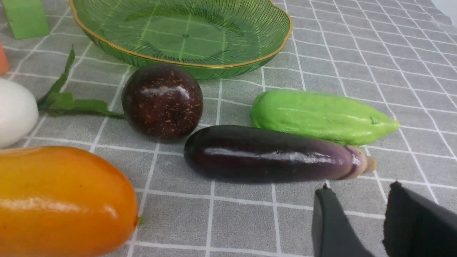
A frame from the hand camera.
Query: Would the maroon fruit @ <162, 101> need a longer hook than the mango @ <61, 200> to pull it in to the camera?
Result: Yes
Query: If the image is covered over from the bottom upward, is the mango @ <61, 200> hidden before the gourd @ <317, 116>?
Result: Yes
Query: Someone meant to say 'the left one' of the maroon fruit @ <162, 101> and the mango @ <61, 200>, as the camera sees them, but said 'the right one' by mistake. Which did they intend, the maroon fruit @ <162, 101> or the mango @ <61, 200>?
Result: The mango
Query: Suppose the frame gets spun around a half turn. Would the maroon fruit @ <162, 101> then be to the right or left of the mango @ <61, 200>?
Result: Left
